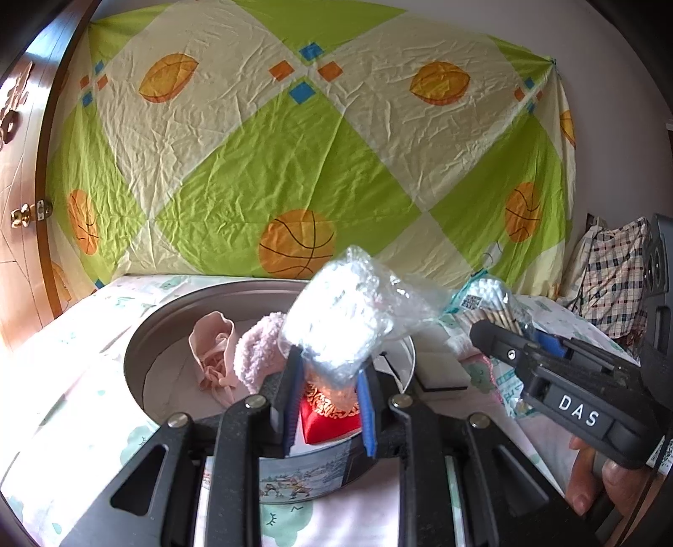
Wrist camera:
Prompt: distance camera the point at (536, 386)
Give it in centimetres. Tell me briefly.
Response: From the viewpoint of this photo, the point at (536, 386) is 7.9 centimetres away.

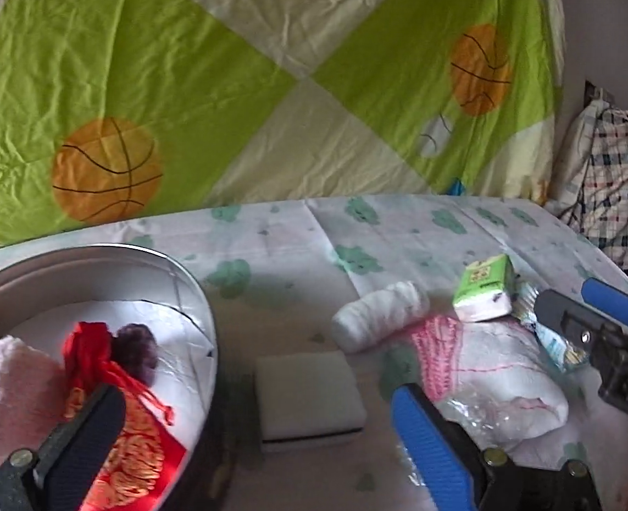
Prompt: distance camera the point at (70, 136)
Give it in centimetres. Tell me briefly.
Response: From the viewpoint of this photo, the point at (70, 136) is 29.4 centimetres away.

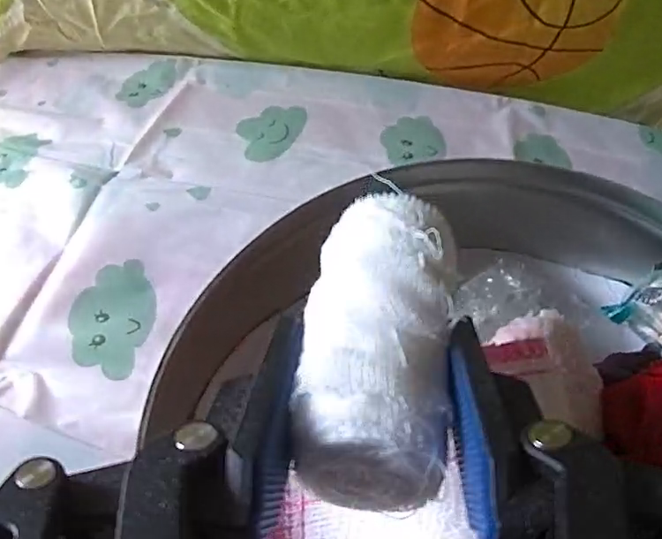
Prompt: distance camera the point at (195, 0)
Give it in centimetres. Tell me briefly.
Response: From the viewpoint of this photo, the point at (195, 0) is 34.8 centimetres away.

